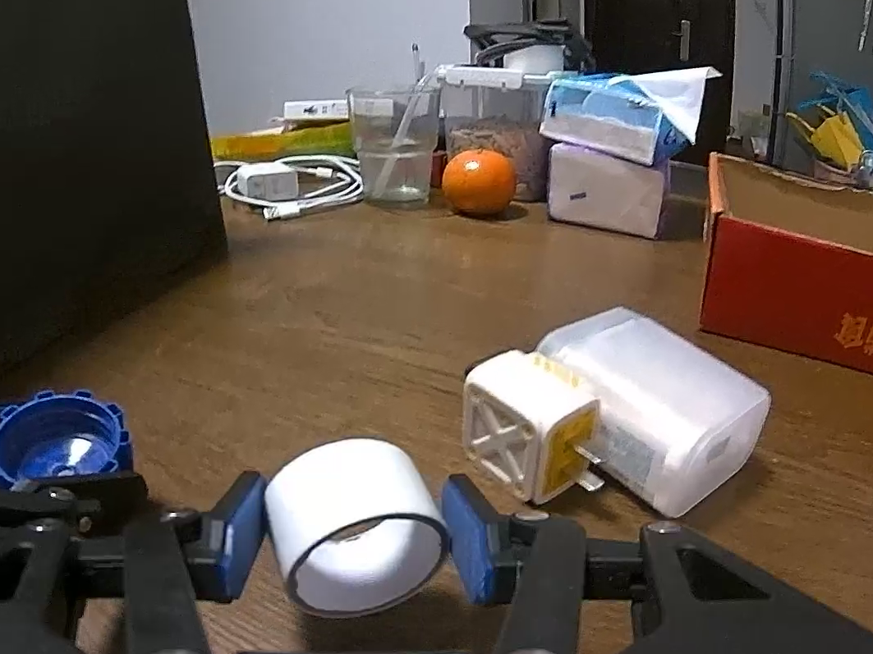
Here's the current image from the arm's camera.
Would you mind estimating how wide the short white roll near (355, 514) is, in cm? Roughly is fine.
Measured across, the short white roll near (355, 514) comes to 4 cm.
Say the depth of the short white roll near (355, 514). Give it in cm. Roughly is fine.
Measured from the camera, the short white roll near (355, 514) is 12 cm away.
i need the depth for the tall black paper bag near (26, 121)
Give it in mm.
The tall black paper bag near (26, 121) sits 298 mm from the camera.
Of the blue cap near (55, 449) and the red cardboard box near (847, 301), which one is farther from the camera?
Comparing the red cardboard box near (847, 301) with the blue cap near (55, 449), the object at greater depth is the red cardboard box.
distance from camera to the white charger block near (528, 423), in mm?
Looking through the camera, the white charger block near (528, 423) is about 199 mm away.
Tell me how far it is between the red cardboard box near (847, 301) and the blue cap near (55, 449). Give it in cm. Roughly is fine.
The red cardboard box near (847, 301) and the blue cap near (55, 449) sit about 39 cm from each other.
